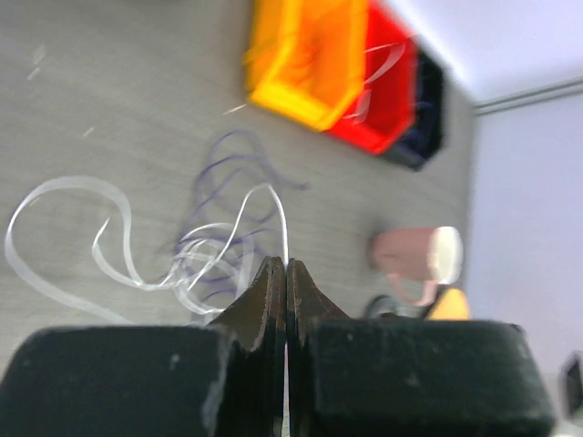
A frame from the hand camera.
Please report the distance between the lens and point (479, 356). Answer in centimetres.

approximately 3.2 centimetres

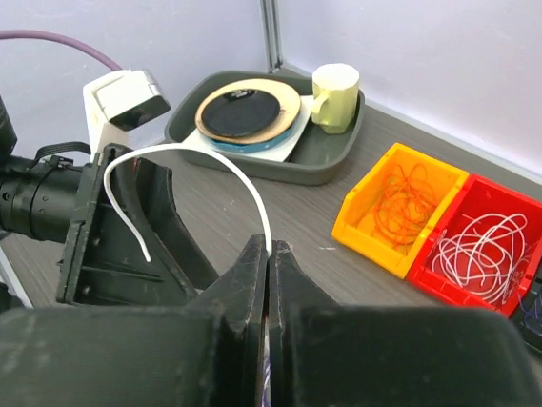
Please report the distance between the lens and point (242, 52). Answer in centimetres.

approximately 89.1 centimetres

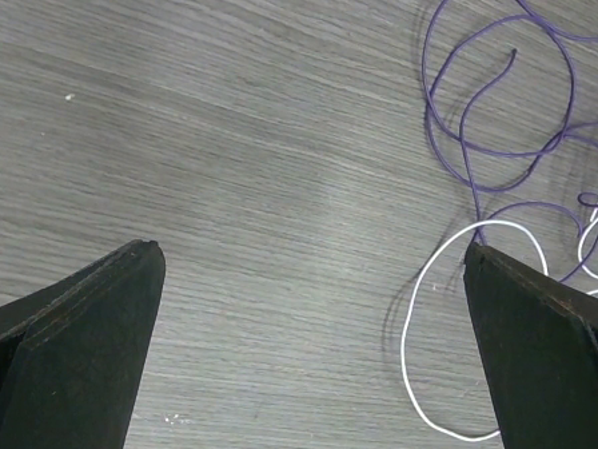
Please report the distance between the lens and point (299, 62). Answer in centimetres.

approximately 24.5 centimetres

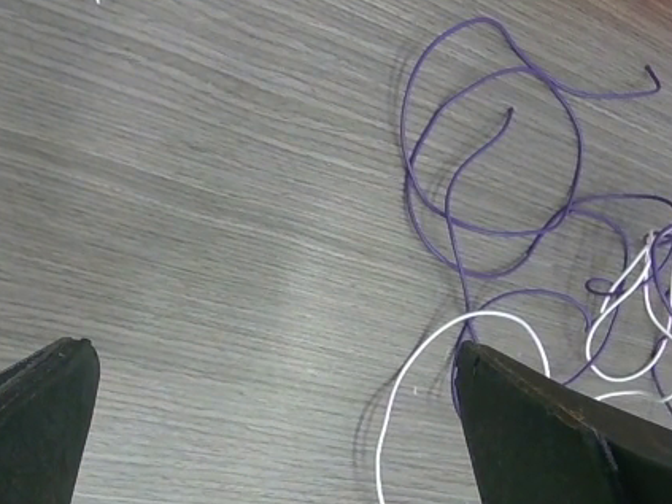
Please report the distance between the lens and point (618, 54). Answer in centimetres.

approximately 32.3 centimetres

